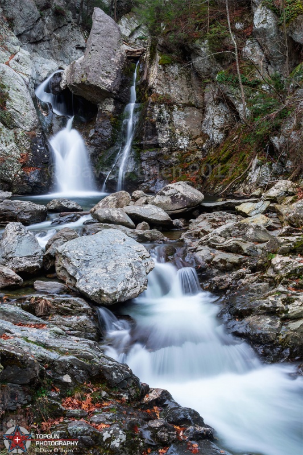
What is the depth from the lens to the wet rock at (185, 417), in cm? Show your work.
Opposite edges: (165, 416), (202, 418)
Actual size across the view ≈ 37.3 cm
Size in the image = √((202 - 165)² + (418 - 416)²) = 37 px
Focal length ≈ 300 px
Depth = focal length × actual size / size in the image = 300 × 37.3 / 37 = 302.4 cm
